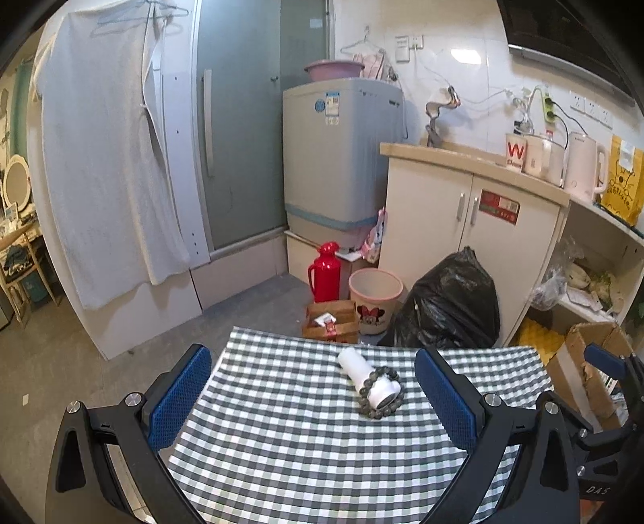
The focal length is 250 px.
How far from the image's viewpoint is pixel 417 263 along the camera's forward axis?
0.967m

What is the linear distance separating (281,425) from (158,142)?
3.209 ft

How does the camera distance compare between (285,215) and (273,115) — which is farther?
(285,215)

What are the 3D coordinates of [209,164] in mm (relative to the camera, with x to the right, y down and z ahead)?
(-462, -502, 966)

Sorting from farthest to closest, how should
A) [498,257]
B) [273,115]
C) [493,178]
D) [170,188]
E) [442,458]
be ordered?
[273,115]
[170,188]
[498,257]
[493,178]
[442,458]

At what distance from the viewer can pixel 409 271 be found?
1010 mm

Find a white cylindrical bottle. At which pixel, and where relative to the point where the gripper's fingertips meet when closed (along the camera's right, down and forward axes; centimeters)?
(360, 370), offset (6.2, 8.8, 17.6)

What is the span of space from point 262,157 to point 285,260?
0.630m

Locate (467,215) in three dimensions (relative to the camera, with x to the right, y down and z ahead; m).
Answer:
(0.543, -0.216, 0.730)

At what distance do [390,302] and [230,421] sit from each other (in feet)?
2.665

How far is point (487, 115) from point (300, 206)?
1066 mm

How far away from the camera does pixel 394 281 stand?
1058 millimetres

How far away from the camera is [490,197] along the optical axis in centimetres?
63.9

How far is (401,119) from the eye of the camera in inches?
38.88

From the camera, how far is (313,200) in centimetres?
111.8

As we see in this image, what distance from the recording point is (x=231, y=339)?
374 mm

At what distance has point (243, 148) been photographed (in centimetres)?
104.2

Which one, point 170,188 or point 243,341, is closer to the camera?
point 243,341

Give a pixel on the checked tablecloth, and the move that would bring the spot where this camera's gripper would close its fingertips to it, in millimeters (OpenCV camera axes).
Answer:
(281,451), offset (-36, 170, 108)
